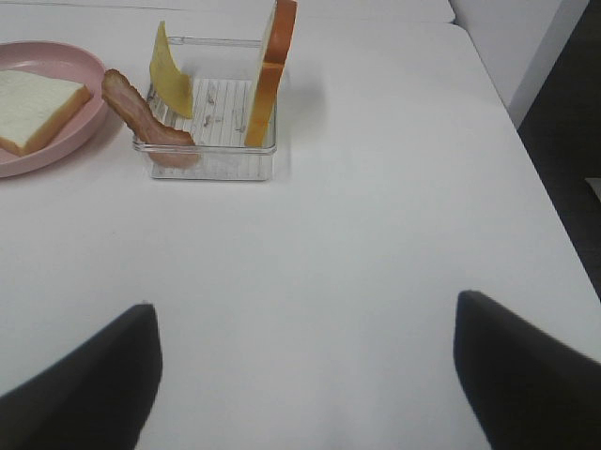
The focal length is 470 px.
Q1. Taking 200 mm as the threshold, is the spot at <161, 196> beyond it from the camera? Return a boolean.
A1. true

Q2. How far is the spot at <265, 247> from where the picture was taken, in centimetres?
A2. 41.8 cm

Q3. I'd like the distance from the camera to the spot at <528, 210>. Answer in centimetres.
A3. 46.5 cm

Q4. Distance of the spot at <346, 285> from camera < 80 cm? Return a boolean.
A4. true

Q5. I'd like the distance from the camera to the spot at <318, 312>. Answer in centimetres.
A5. 37.9 cm

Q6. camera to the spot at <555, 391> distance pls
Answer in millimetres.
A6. 78 mm

